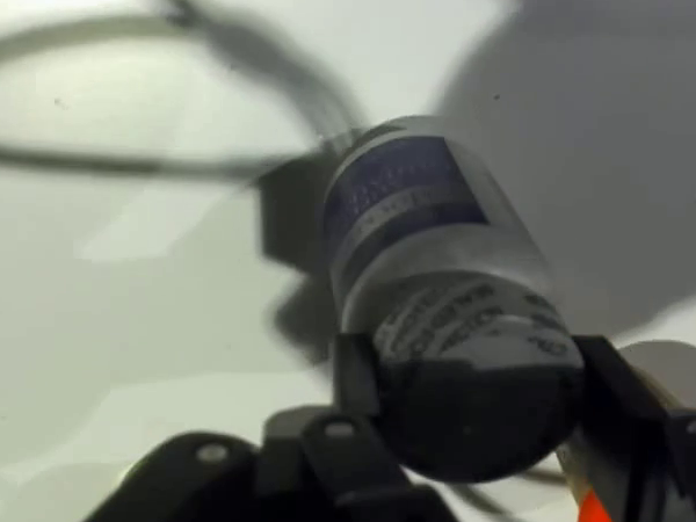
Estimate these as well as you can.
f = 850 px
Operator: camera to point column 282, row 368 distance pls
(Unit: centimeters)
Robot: 25.0 cm
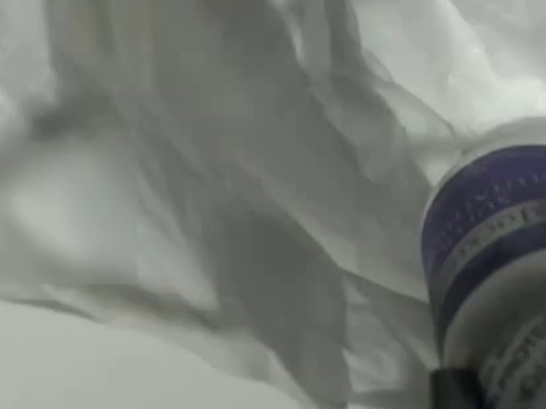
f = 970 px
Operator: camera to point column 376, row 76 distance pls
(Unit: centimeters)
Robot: 22.2 cm
